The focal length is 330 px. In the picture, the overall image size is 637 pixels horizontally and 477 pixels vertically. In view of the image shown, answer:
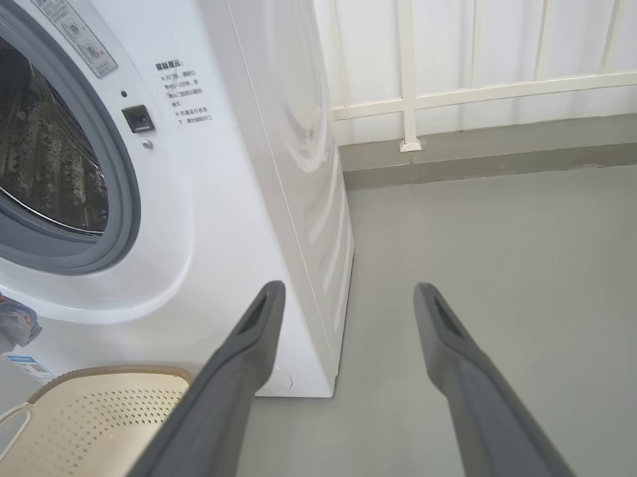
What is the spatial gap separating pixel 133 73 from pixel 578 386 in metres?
0.641

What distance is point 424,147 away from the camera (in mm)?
1023

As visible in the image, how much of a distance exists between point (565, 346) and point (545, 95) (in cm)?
82.6

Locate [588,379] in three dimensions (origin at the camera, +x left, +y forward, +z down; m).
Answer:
(-0.385, 0.432, 0.202)

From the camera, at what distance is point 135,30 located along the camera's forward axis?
22.9 centimetres

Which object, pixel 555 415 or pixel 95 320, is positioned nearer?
pixel 555 415

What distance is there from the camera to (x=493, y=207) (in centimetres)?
80.2

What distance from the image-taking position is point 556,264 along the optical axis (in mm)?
611

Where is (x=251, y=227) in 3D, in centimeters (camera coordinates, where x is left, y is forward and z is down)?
(6.4, 31.7, -1.1)

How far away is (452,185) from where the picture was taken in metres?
0.929

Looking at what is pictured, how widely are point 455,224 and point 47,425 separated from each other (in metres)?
0.854

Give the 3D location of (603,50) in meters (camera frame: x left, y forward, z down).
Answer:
(-0.772, 0.801, -0.512)

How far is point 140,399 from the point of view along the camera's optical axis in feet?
1.703

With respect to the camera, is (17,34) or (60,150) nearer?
(17,34)

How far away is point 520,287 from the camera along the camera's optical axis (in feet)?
1.931

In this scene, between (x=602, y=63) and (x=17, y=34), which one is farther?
(x=602, y=63)

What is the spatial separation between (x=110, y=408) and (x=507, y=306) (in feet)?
2.276

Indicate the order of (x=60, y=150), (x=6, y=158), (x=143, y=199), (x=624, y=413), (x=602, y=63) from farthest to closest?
(x=602, y=63)
(x=60, y=150)
(x=6, y=158)
(x=624, y=413)
(x=143, y=199)

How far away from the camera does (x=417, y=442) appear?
1.409 feet

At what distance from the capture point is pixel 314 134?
1.500 feet

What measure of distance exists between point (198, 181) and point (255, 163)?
5.6 centimetres

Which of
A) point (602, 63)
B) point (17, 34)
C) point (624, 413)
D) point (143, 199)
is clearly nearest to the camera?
point (17, 34)

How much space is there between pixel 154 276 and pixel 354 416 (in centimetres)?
34.1
